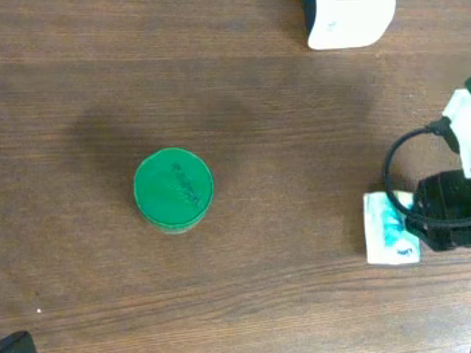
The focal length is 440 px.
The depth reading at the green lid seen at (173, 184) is 36cm.
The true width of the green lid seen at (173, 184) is 7cm.
